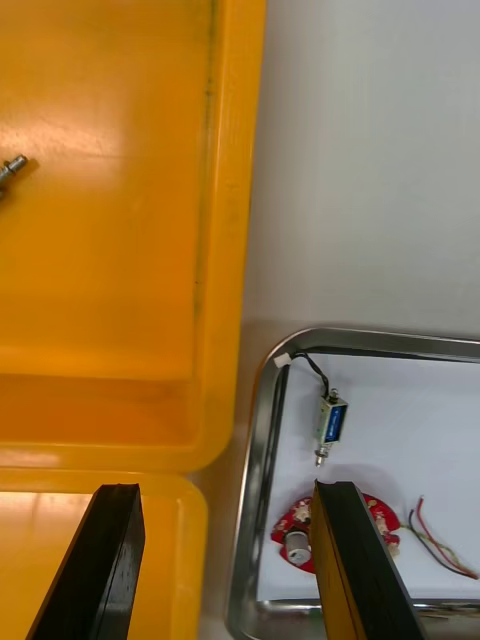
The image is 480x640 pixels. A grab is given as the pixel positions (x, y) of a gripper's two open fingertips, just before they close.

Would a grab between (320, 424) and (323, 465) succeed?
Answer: No

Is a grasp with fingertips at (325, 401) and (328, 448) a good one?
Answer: No

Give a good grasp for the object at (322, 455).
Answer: [[300, 424], [352, 426]]

